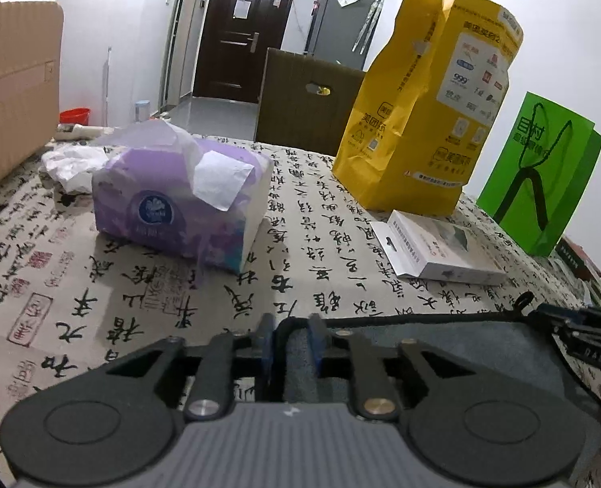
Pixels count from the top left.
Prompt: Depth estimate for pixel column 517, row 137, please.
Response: 43.7 cm

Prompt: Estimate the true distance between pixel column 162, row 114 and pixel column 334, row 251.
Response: 316.5 cm

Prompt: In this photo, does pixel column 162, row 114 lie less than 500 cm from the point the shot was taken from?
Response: yep

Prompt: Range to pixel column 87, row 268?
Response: 18.5 cm

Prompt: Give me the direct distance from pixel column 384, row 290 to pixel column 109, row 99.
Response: 274.3 cm

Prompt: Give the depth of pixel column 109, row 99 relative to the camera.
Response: 196.9 cm

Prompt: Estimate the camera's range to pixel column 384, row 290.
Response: 25.2 cm

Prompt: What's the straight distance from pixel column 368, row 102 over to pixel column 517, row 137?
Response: 33.5 cm

